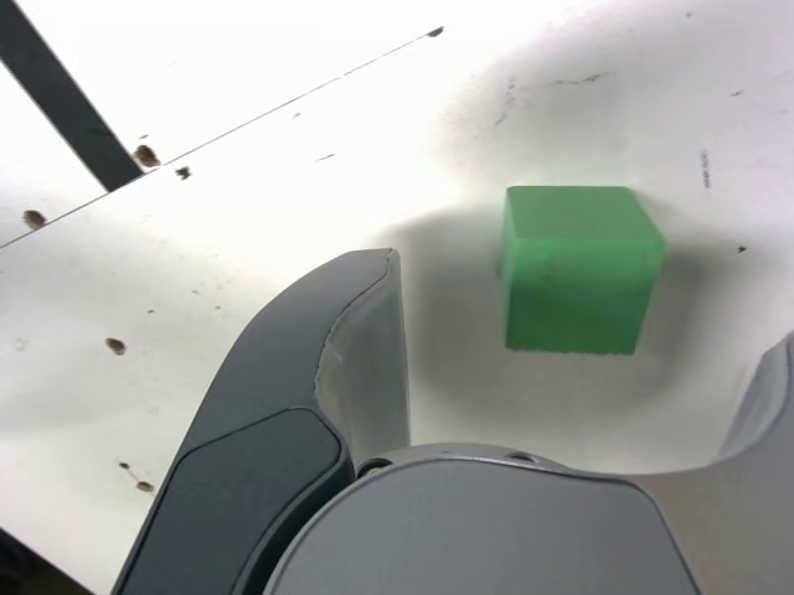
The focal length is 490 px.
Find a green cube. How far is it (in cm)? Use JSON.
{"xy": [577, 267], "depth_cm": 13.3}
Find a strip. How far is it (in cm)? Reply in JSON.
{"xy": [63, 94], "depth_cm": 16.7}
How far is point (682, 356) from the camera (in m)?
0.193
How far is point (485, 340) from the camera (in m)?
0.202
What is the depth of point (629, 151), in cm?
15.3
